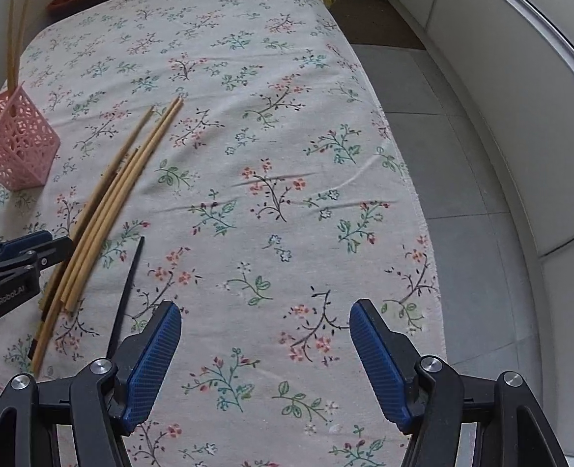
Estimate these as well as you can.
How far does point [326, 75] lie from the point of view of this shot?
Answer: 30.1 centimeters.
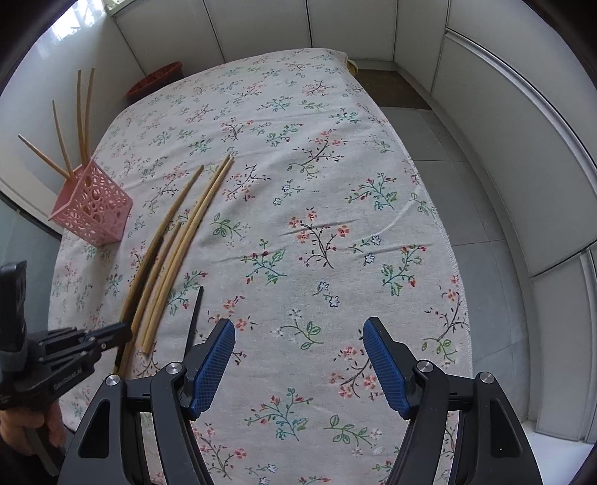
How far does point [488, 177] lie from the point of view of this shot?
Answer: 47.4 centimeters.
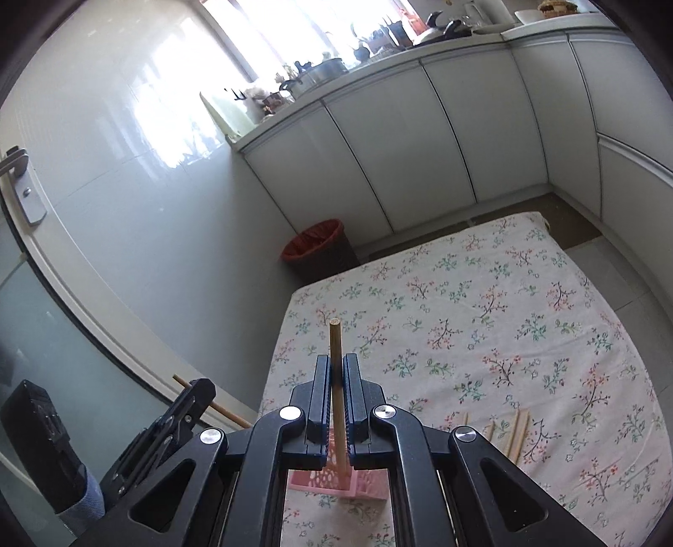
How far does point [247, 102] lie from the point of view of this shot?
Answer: 106.4 centimeters.
